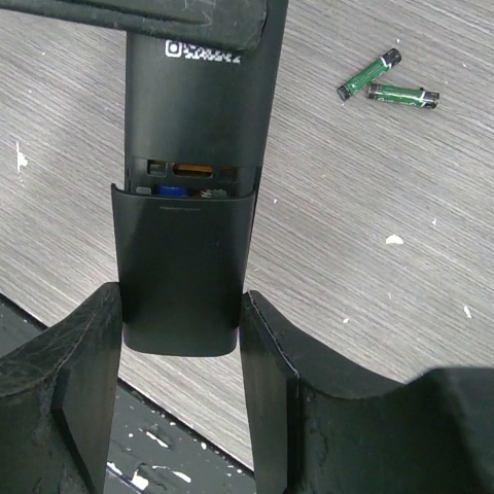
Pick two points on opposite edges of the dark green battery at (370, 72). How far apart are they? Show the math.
Real size ≈ 4.5 cm
Edges: (339, 95), (399, 52)
Size in the image = √((399 - 339)² + (95 - 52)²) = 74 px
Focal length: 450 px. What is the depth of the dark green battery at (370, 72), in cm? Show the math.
Depth = focal length · real size / size in the image = 450 · 4.5 / 74 = 27.4 cm
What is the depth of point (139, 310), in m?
0.139
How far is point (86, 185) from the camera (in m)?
0.337
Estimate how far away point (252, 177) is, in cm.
12.3
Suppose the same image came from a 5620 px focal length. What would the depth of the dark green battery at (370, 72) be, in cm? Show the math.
Depth = focal length · real size / size in the image = 5620 · 4.5 / 74 = 341.8 cm
